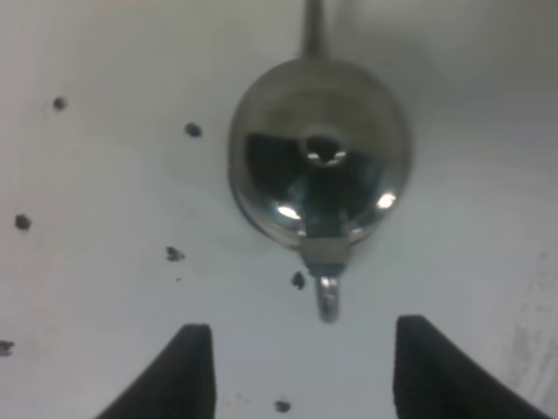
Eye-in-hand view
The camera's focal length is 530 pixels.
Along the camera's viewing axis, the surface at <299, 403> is 307 mm out.
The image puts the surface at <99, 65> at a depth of 307 mm.
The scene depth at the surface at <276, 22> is 309 mm.
